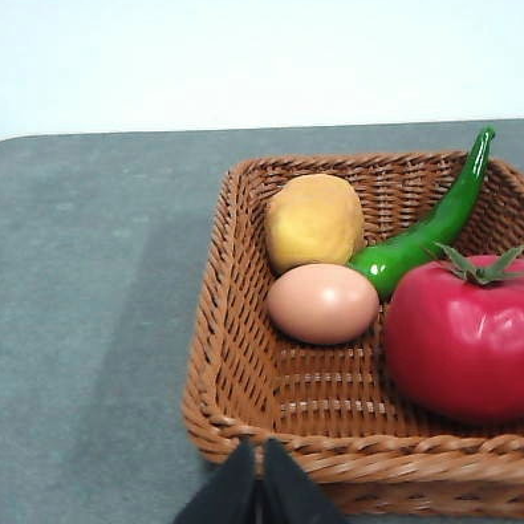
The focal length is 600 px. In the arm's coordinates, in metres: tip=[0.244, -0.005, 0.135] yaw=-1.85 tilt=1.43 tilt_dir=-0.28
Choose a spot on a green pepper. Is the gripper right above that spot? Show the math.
Green pepper: at (429, 231)
Spot straight below the gripper: below the picture
Error right in the picture ~ 0.104 m
Error up in the picture ~ 0.261 m
Picture right, in the arm's axes = (cos(yaw), sin(yaw)) = (cos(-1.85), sin(-1.85)) = (-0.276, -0.961)
Picture up, in the arm's axes = (-sin(yaw), cos(yaw)) = (0.961, -0.276)
Move = error right * picture right + error up * picture up = 0.104 * (-0.276, -0.961) + 0.261 * (0.961, -0.276) = (0.222, -0.172) m
New position = tip + move = (0.244, -0.005) + (0.222, -0.172) = (0.466, -0.177) m
Distance to move = sqrt(0.222**2 + (-0.172)**2) = 0.281 m
Lined up (within 0.02 m)? 0.281 >= 0.02, so no
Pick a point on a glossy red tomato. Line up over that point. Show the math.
Glossy red tomato: at (478, 336)
Spot straight below the gripper: below the picture
Error right in the picture ~ 0.084 m
Error up in the picture ~ 0.109 m
Picture right, in the arm's axes = (cos(yaw), sin(yaw)) = (cos(-1.85), sin(-1.85)) = (-0.276, -0.961)
Picture up, in the arm's axes = (-sin(yaw), cos(yaw)) = (0.961, -0.276)
Move = error right * picture right + error up * picture up = 0.084 * (-0.276, -0.961) + 0.109 * (0.961, -0.276) = (0.082, -0.111) m
New position = tip + move = (0.244, -0.005) + (0.082, -0.111) = (0.326, -0.116) m
Distance to move = sqrt(0.082**2 + (-0.111)**2) = 0.138 m
Lined up before the move (within 0.02 m)? 0.138 >= 0.02, so no
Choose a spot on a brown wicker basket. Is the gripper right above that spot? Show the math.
Brown wicker basket: at (238, 393)
Spot straight below the gripper: below the picture
Error right in the picture ~ -0.012 m
Error up in the picture ~ 0.114 m
Picture right, in the arm's axes = (cos(yaw), sin(yaw)) = (cos(-1.85), sin(-1.85)) = (-0.276, -0.961)
Picture up, in the arm's axes = (-sin(yaw), cos(yaw)) = (0.961, -0.276)
Move = error right * picture right + error up * picture up = -0.012 * (-0.276, -0.961) + 0.114 * (0.961, -0.276) = (0.113, -0.020) m
New position = tip + move = (0.244, -0.005) + (0.113, -0.020) = (0.357, -0.025) m
Distance to move = sqrt(0.113**2 + (-0.020)**2) = 0.115 m
Lined up (within 0.02 m)? 0.115 >= 0.02, so no
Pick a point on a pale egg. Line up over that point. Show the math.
Pale egg: at (323, 303)
Spot straight below the gripper: below the picture
Error right in the picture ~ 0.030 m
Error up in the picture ~ 0.177 m
Picture right, in the arm's axes = (cos(yaw), sin(yaw)) = (cos(-1.85), sin(-1.85)) = (-0.276, -0.961)
Picture up, in the arm's axes = (-sin(yaw), cos(yaw)) = (0.961, -0.276)
Move = error right * picture right + error up * picture up = 0.030 * (-0.276, -0.961) + 0.177 * (0.961, -0.276) = (0.162, -0.078) m
New position = tip + move = (0.244, -0.005) + (0.162, -0.078) = (0.406, -0.083) m
Distance to move = sqrt(0.162**2 + (-0.078)**2) = 0.180 m
Lined up before the move (within 0.02 m)? 0.180 >= 0.02, so no
